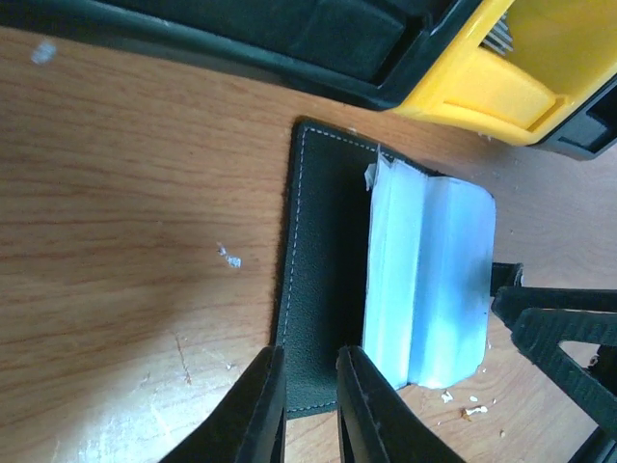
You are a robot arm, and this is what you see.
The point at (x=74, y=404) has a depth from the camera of 9.1cm.
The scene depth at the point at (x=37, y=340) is 8.6cm.
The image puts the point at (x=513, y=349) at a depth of 27.0cm.
